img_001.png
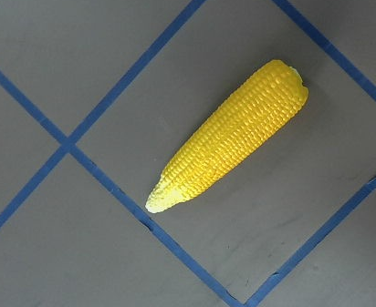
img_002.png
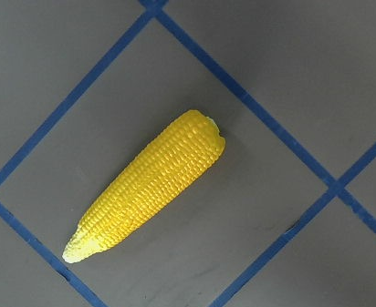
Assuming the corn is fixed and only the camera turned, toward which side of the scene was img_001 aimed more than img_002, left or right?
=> Left
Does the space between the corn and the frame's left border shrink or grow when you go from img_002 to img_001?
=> Grow
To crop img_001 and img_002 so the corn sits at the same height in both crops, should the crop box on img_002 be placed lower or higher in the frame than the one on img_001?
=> Lower
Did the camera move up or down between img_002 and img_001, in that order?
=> Down
